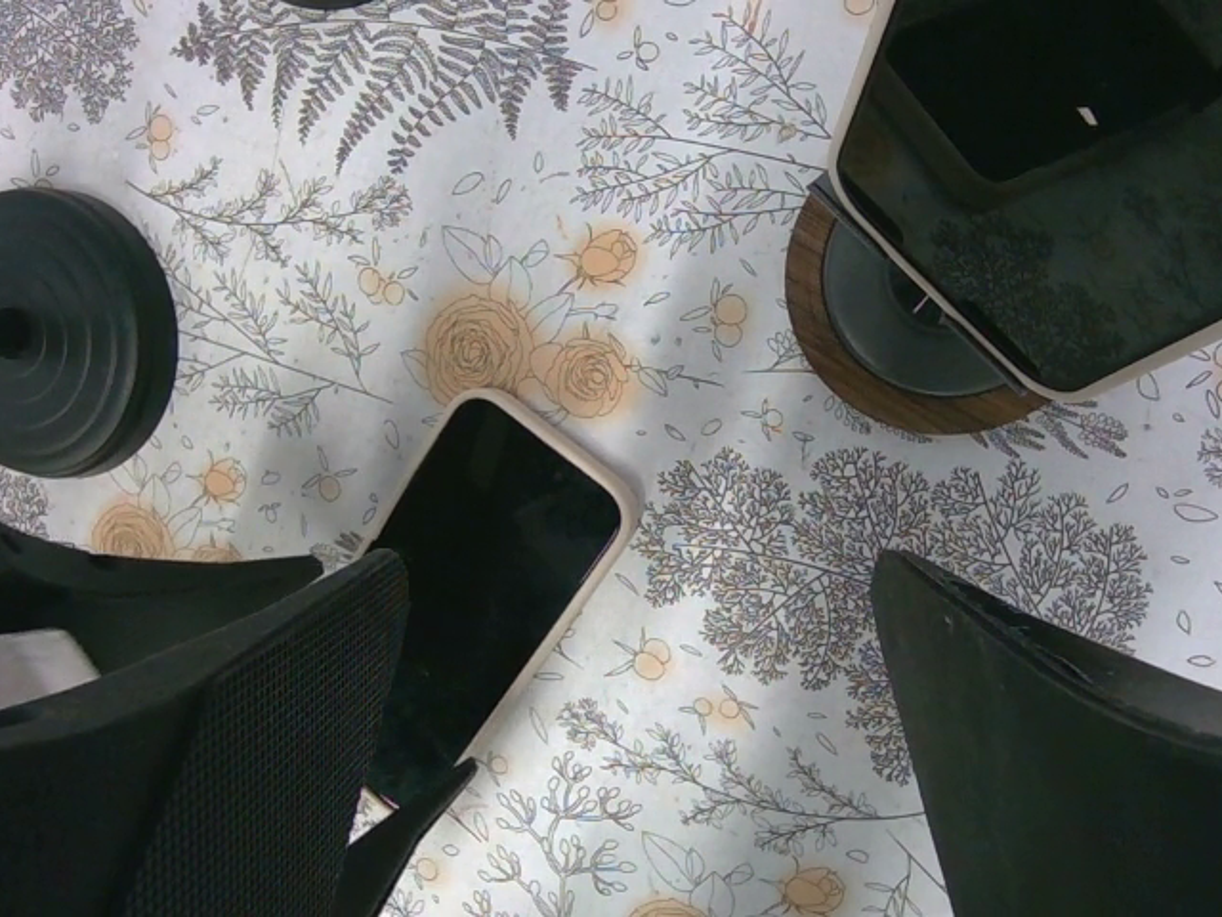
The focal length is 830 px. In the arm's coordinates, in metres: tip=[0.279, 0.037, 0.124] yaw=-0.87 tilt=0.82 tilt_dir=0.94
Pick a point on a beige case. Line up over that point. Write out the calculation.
Beige case: pixel (579, 457)
Where the gripper would land: (739, 492)
Offset right in the image ≈ -0.050 m
Offset up in the image ≈ 0.012 m
Image right, in the arm's axes = (cos(yaw), sin(yaw)) = (cos(-0.87), sin(-0.87)) = (0.645, -0.764)
Image up, in the arm's axes = (-sin(yaw), cos(yaw)) = (0.764, 0.645)
Move = offset right · image right + offset up · image up = -0.050 · (0.645, -0.764) + 0.012 · (0.764, 0.645) = (-0.023, 0.046) m
Goal = tip + move = (0.279, 0.037) + (-0.023, 0.046) = (0.256, 0.083) m
Distance to move = √((-0.023)² + 0.046²) = 0.051 m
Lined up before the move (within 0.02 m)? 0.051 ≥ 0.02, so no
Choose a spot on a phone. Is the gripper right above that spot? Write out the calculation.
Phone: pixel (510, 520)
Where the gripper would land: (739, 492)
Offset right in the image ≈ -0.074 m
Offset up in the image ≈ -0.009 m
Image right, in the arm's axes = (cos(yaw), sin(yaw)) = (cos(-0.87), sin(-0.87)) = (0.645, -0.764)
Image up, in the arm's axes = (-sin(yaw), cos(yaw)) = (0.764, 0.645)
Move = offset right · image right + offset up · image up = -0.074 · (0.645, -0.764) + (-0.009) · (0.764, 0.645) = (-0.055, 0.051) m
Goal = tip + move = (0.279, 0.037) + (-0.055, 0.051) = (0.224, 0.088) m
Distance to move = √((-0.055)² + 0.051²) = 0.075 m
Lined up (within 0.02 m)? 0.075 ≥ 0.02, so no
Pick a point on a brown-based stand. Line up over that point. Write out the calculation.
Brown-based stand: pixel (915, 411)
Where the gripper would land: (739, 492)
Offset right in the image ≈ 0.053 m
Offset up in the image ≈ 0.026 m
Image right, in the arm's axes = (cos(yaw), sin(yaw)) = (cos(-0.87), sin(-0.87)) = (0.645, -0.764)
Image up, in the arm's axes = (-sin(yaw), cos(yaw)) = (0.764, 0.645)
Move = offset right · image right + offset up · image up = 0.053 · (0.645, -0.764) + 0.026 · (0.764, 0.645) = (0.054, -0.024) m
Goal = tip + move = (0.279, 0.037) + (0.054, -0.024) = (0.333, 0.013) m
Distance to move = √(0.054² + (-0.024)²) = 0.059 m
Lined up before the move (within 0.02 m)? 0.059 ≥ 0.02, so no
